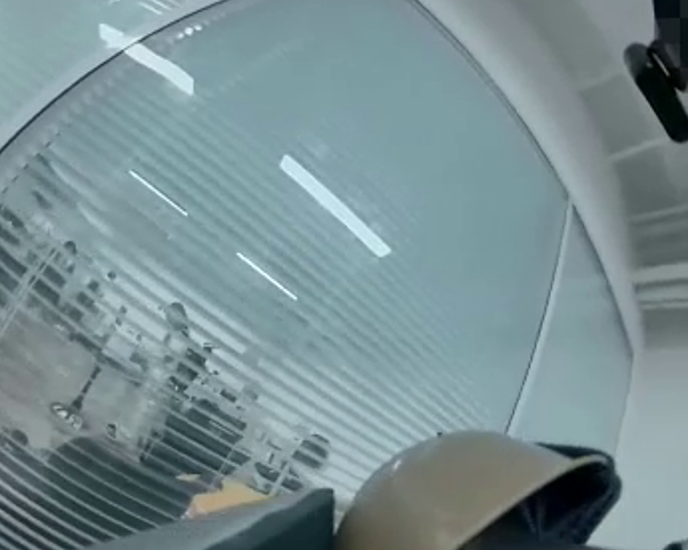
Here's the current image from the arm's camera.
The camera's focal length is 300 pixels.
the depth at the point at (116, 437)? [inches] 11.8 inches.
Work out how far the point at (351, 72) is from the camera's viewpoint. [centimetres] 62.5 centimetres.
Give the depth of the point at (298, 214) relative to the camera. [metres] 0.489 metres.
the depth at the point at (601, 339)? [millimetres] 1004 millimetres.
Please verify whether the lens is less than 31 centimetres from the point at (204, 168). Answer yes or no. No.
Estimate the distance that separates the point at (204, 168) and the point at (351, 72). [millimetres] 400 millimetres.
